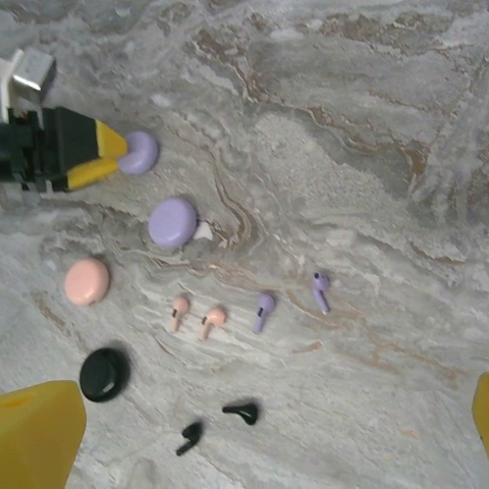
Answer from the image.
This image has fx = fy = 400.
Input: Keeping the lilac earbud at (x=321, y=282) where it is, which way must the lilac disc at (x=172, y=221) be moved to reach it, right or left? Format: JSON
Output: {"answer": "right"}
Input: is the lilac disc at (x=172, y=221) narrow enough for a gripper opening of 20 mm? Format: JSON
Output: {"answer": false}
